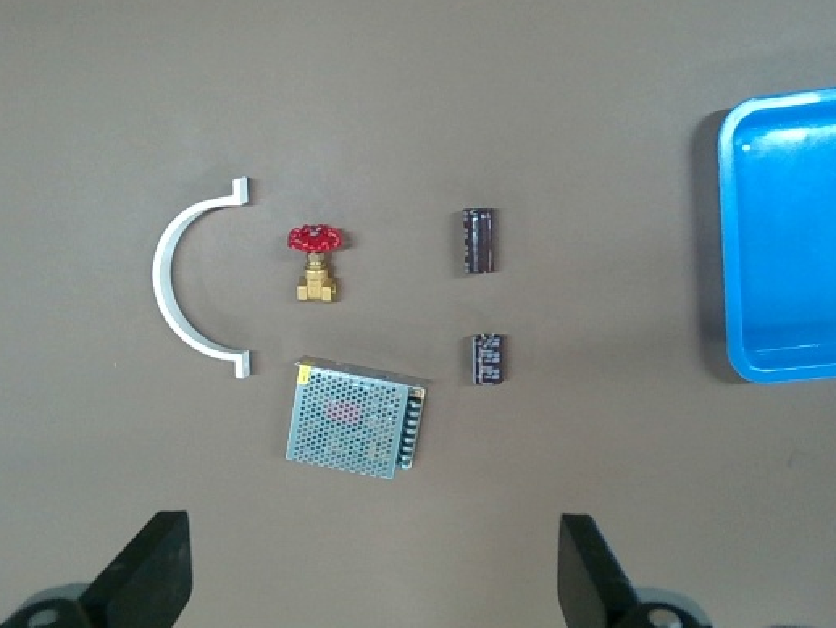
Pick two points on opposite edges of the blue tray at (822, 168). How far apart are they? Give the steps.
Real size ~ 26.1 cm
Edges: (822, 91), (822, 376)
Apparent size = 376 - 91 = 285 px
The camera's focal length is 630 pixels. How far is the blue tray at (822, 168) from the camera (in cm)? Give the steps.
Distance = focal length * real size / apparent size = 630 * 26.1 / 285 = 57.7 cm
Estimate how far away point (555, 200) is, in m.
0.609
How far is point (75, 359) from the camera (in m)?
0.663
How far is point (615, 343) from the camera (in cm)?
62.5
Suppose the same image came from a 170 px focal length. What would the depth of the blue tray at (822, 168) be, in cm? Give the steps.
Distance = focal length * real size / apparent size = 170 * 26.1 / 285 = 15.6 cm
